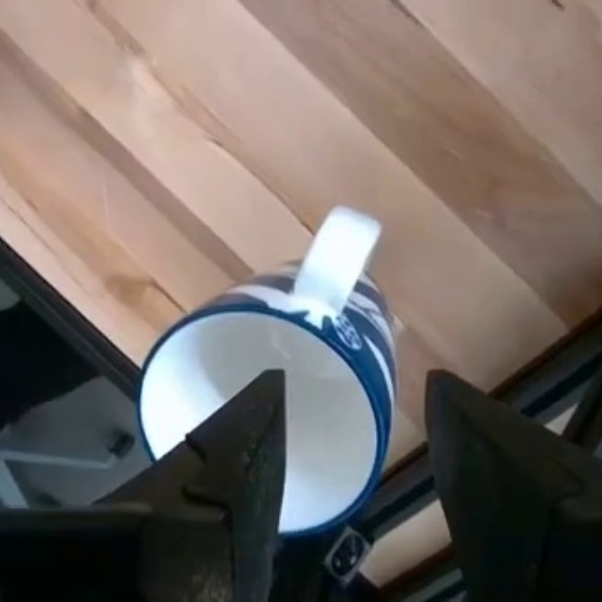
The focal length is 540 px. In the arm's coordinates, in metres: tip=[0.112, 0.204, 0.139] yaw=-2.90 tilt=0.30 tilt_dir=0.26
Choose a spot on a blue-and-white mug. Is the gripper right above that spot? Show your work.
Blue-and-white mug: at (300, 320)
Spot straight below the gripper: (432, 230)
Error right in the picture ≈ -0.028 m
Error up in the picture ≈ -0.004 m
Picture right, in the arm's axes = (cos(yaw), sin(yaw)) = (cos(-2.90), sin(-2.90)) = (-0.971, -0.239)
Picture up, in the arm's axes = (-sin(yaw), cos(yaw)) = (0.239, -0.971)
Move = error right × picture right + error up × picture up = -0.028 × (-0.971, -0.239) + (-0.004) × (0.239, -0.971) = (0.026, 0.011) m
Goal = tip + move = (0.112, 0.204) + (0.026, 0.011) = (0.138, 0.215) m
Length of the move = √(0.026² + 0.011²) = 0.028 m
Lined up (within 0.02 m)? 0.028 ≥ 0.02, so no
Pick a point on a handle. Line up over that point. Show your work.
Handle: at (343, 243)
Spot straight below the gripper: (432, 230)
Error right in the picture ≈ -0.019 m
Error up in the picture ≈ 0.015 m (measured parallel to the ground, though from here the point appears below the landing spot)
Picture right, in the arm's axes = (cos(yaw), sin(yaw)) = (cos(-2.90), sin(-2.90)) = (-0.971, -0.239)
Picture up, in the arm's axes = (-sin(yaw), cos(yaw)) = (0.239, -0.971)
Move = error right × picture right + error up × picture up = -0.019 × (-0.971, -0.239) + 0.015 × (0.239, -0.971) = (0.022, -0.010) m
Goal = tip + move = (0.112, 0.204) + (0.022, -0.010) = (0.134, 0.194) m
Length of the move = √(0.022² + (-0.010)²) = 0.024 m
Lined up already (within 0.02 m)? 0.024 ≥ 0.02, so no
